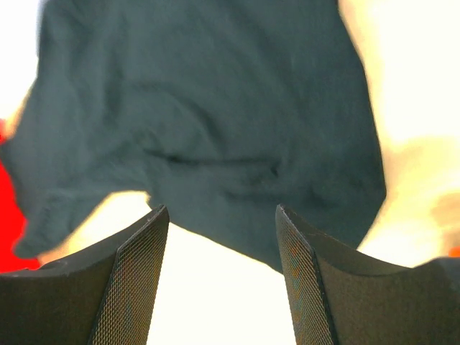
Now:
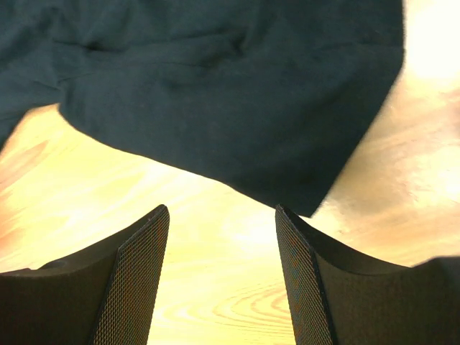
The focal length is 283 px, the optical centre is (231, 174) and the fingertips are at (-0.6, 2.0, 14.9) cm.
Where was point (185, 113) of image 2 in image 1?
[237, 213]
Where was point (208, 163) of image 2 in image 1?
[252, 248]
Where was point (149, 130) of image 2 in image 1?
[210, 222]
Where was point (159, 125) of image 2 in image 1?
[218, 219]
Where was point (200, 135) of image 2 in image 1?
[248, 229]
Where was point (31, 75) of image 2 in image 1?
[126, 173]
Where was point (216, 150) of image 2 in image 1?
[258, 240]
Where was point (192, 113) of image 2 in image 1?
[242, 214]
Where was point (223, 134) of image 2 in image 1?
[264, 231]
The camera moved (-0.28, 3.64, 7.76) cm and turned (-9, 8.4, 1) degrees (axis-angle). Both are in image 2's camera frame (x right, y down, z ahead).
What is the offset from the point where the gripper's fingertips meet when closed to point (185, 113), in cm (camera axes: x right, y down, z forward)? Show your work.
In image 1: (237, 213)
Lens distortion: small
Corrected for the turn = (237, 213) rotated by (9, -8.4, -1) degrees = (196, 169)
Shift in y = 169 - 113 = 56 px
Pixels from centre = 169 - 174 = -5 px
Depth = (focal length * move down - pixels from centre * move ahead) / shift = (283 * 3.64 - (-5) * 7.76) / 56 = (1030.12 - (-38.8)) / 56 = 1068.92 / 56 = 19.1 cm
Right of the camera = (x - centre x) * depth / focal length = (185 - 231) * 19.1 / 283 = -3.1 cm
Down from the camera = (y - centre y) * depth / focal length = (113 - 174) * 19.1 / 283 = -4.1 cm
From the fingertips = (right, down, depth) - fingertips = (-3.1, -4.1, 19.1) - (-0.6, 2.0, 14.9) = (-2.5, -6.1, 4.2) cm
Between the fingers? no
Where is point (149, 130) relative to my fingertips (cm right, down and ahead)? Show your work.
In image 1: (210, 222)
Lens distortion: small
Corrected for the turn = (210, 222) rotated by (9, -8.4, -1) degrees = (169, 178)
Shift in y = 178 - 130 = 48 px
Pixels from centre = 178 - 174 = 4 px
Depth = (focal length * move down - pixels from centre * move ahead) / shift = (283 * 3.64 - 4 * 7.76) / 48 = (1030.12 - 31.04) / 48 = 999.08 / 48 = 20.8 cm
Right of the camera = (x - centre x) * depth / focal length = (149 - 231) * 20.8 / 283 = -6.0 cm
Down from the camera = (y - centre y) * depth / focal length = (130 - 174) * 20.8 / 283 = -3.2 cm
From the fingertips = (right, down, depth) - fingertips = (-6.0, -3.2, 20.8) - (-0.6, 2.0, 14.9) = (-5.4, -5.2, 5.9) cm
Between the fingers? no
